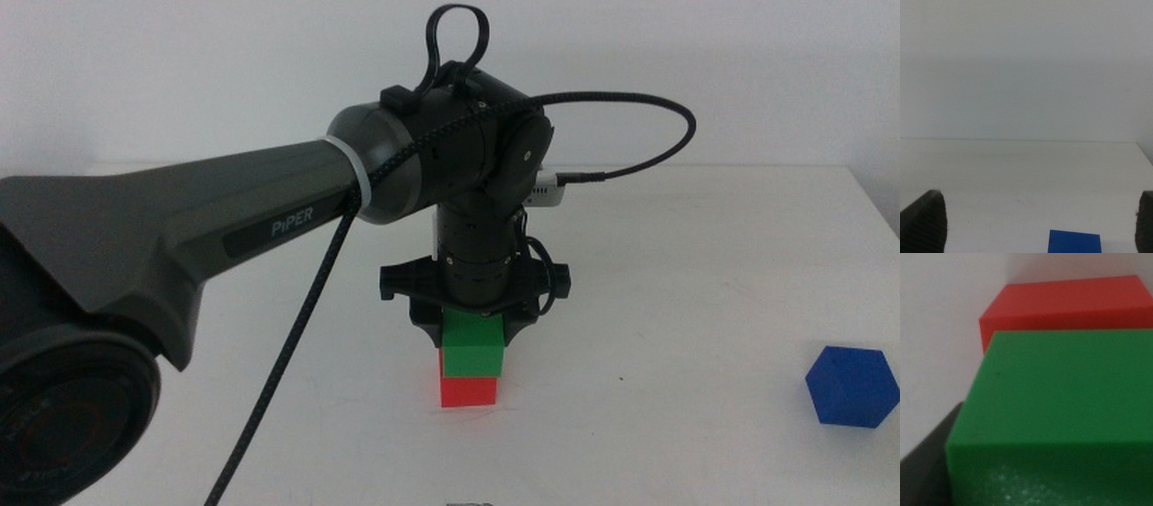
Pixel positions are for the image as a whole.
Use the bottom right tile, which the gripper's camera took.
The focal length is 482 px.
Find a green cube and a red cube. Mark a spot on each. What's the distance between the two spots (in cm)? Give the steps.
Green cube: pixel (1093, 409), depth ≈ 9.9 cm
Red cube: pixel (1071, 308), depth ≈ 14.5 cm
Offset across the image ≈ 2.2 cm
Depth offset = 14.5 - 9.9 = 4.6 cm
Total distance = sqrt(offset across the image^2 + depth offset^2) = sqrt(2.2^2 + 4.6^2) = 5.1 cm
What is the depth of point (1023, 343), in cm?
13.1
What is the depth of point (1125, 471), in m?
0.091
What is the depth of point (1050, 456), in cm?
8.9
